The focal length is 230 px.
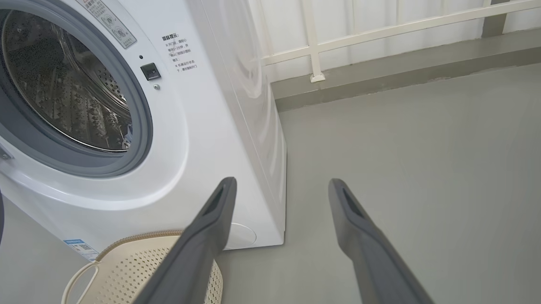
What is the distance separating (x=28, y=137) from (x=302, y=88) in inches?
34.62

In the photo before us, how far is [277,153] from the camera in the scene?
641mm

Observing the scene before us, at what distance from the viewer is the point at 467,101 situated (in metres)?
0.754

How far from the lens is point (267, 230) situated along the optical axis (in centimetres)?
49.9

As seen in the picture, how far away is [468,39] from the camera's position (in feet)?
3.268

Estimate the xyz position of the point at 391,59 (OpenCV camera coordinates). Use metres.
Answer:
(0.557, -0.427, 1.047)

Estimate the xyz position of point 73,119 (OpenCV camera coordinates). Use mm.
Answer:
(-473, -79, 554)

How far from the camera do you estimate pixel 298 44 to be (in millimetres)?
997

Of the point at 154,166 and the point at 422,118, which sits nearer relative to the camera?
the point at 154,166

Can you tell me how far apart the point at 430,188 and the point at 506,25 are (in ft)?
3.368

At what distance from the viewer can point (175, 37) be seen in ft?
0.910

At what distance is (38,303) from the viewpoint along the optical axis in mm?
603

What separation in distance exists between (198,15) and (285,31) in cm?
78.6

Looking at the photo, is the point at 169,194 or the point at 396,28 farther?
the point at 396,28

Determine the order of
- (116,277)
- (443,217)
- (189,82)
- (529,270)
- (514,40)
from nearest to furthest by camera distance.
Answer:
(189,82) < (529,270) < (443,217) < (116,277) < (514,40)

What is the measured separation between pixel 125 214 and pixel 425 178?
0.696m

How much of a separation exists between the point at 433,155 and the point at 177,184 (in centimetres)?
64.0

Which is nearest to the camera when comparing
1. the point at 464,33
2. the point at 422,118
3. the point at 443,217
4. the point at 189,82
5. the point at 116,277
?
the point at 189,82

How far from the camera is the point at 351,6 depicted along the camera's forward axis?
2.976ft

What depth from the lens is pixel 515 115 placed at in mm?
635

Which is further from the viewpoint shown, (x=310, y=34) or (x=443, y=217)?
(x=310, y=34)

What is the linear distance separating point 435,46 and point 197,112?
118.1 centimetres

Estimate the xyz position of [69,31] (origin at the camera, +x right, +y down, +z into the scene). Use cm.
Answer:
(-26.3, -15.8, 29.5)
